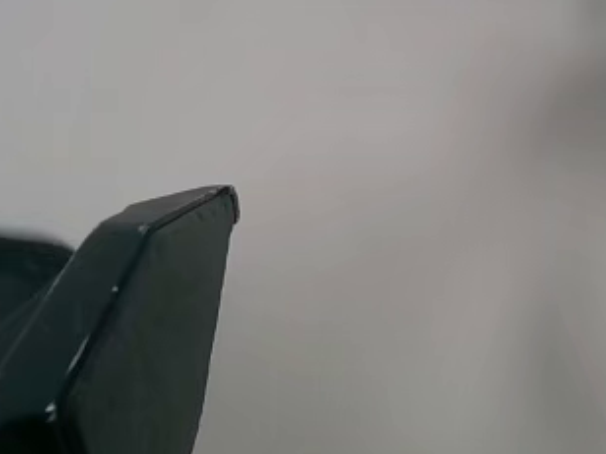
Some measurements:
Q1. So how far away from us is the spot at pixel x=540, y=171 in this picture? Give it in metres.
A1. 0.204 metres

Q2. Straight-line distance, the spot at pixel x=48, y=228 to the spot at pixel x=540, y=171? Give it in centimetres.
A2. 13.9 centimetres

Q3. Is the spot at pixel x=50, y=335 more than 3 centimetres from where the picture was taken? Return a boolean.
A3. true

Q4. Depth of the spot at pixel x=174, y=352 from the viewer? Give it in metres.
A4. 0.081 metres

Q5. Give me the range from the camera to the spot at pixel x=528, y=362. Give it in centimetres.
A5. 16.9 centimetres

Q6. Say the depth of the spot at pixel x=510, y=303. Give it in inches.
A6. 7.1 inches

